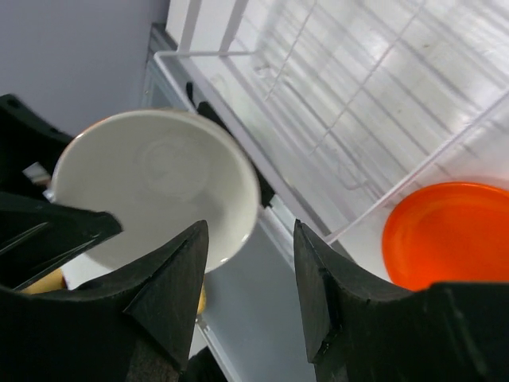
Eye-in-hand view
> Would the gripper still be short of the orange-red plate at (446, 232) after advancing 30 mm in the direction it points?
yes
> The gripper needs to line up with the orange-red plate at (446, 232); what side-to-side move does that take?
right 173 mm
